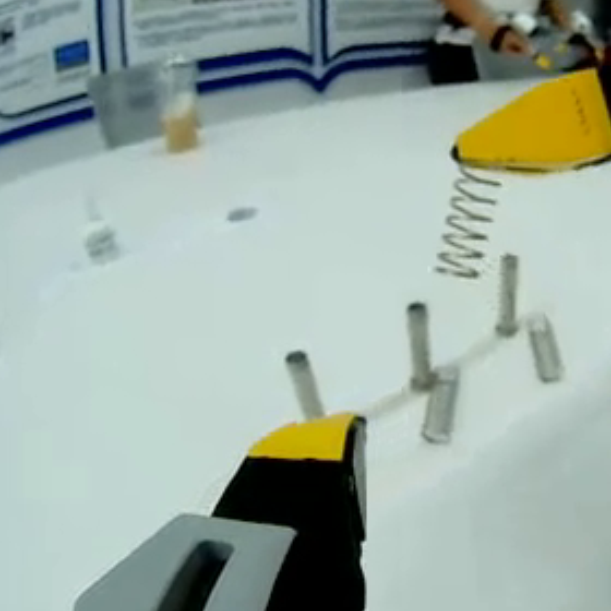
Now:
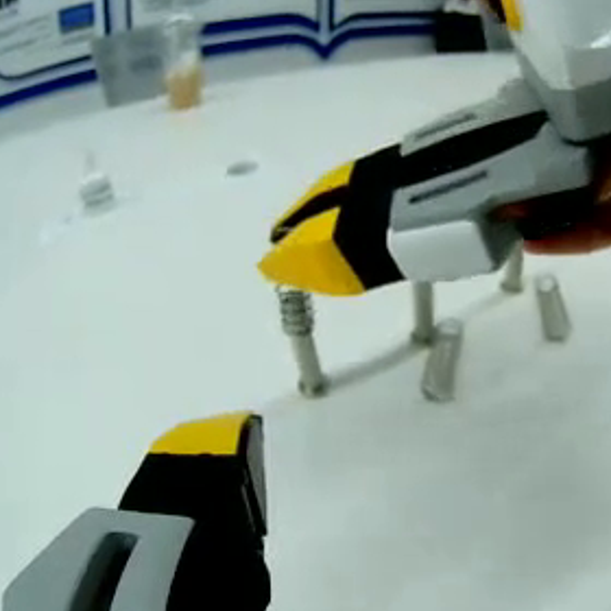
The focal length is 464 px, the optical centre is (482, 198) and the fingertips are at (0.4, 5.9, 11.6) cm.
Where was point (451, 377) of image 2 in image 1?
[450, 419]
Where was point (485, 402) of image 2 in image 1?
[482, 442]
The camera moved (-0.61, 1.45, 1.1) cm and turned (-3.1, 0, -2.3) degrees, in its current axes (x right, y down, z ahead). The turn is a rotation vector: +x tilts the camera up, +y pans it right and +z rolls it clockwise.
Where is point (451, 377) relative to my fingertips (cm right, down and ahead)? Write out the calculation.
Match in image 1: (450, 419)
Lens distortion: too large to triangulate
Estimated depth ≈ 22.9 cm
Right of the camera ≈ -1.6 cm
Down from the camera ≈ 9.3 cm
From the fingertips = (right, down, depth) − fingertips = (-1.6, 9.3, 22.9) − (0.4, 5.9, 11.6) = (-2.0, 3.4, 11.3) cm
Between the fingers? no
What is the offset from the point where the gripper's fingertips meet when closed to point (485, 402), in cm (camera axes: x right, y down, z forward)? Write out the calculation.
Match in image 1: (482, 442)
Lens distortion: too large to triangulate
Estimated depth ≈ 21.7 cm
Right of the camera ≈ 0.2 cm
Down from the camera ≈ 10.3 cm
From the fingertips = (right, down, depth) − fingertips = (0.2, 10.3, 21.7) − (0.4, 5.9, 11.6) = (-0.2, 4.4, 10.1) cm
Between the fingers? no
